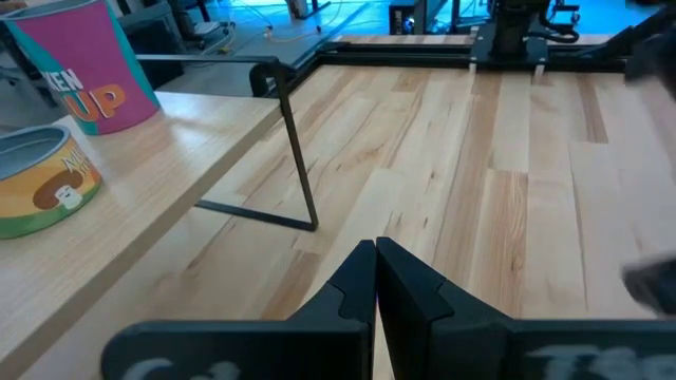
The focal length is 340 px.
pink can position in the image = (89, 69)
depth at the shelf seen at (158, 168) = 0.21 m
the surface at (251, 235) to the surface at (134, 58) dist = 0.19 m
